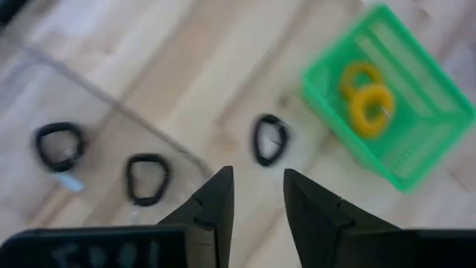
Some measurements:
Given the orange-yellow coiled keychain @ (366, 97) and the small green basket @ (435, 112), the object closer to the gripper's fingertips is the orange-yellow coiled keychain.
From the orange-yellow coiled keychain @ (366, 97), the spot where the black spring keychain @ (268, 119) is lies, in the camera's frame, 106 mm to the left, 24 mm down and 11 mm forward.
